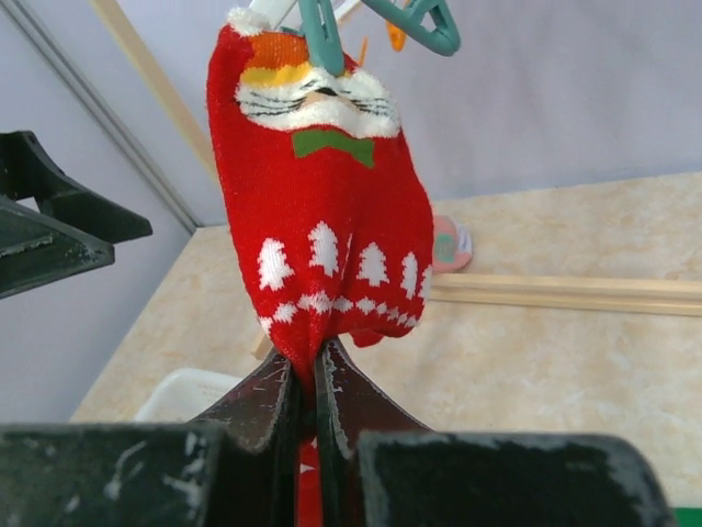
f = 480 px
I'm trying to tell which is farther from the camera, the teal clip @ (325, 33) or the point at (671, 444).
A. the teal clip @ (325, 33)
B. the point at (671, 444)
B
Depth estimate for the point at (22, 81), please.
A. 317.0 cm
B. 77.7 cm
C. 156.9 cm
B
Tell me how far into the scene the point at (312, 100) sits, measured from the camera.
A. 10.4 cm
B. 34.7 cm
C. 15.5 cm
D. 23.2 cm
C
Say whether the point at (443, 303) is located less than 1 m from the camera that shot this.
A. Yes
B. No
A
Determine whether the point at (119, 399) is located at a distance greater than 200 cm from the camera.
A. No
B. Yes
A
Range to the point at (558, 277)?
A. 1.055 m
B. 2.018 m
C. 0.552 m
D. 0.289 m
C
